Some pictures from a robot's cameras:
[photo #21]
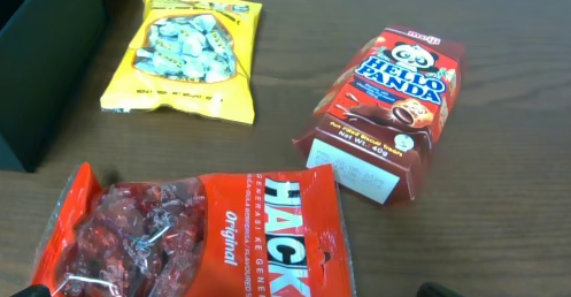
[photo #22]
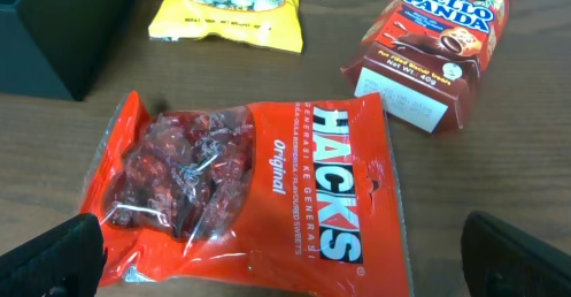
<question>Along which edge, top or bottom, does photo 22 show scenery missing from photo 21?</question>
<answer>bottom</answer>
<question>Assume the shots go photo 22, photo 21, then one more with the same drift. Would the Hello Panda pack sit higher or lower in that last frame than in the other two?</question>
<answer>lower</answer>
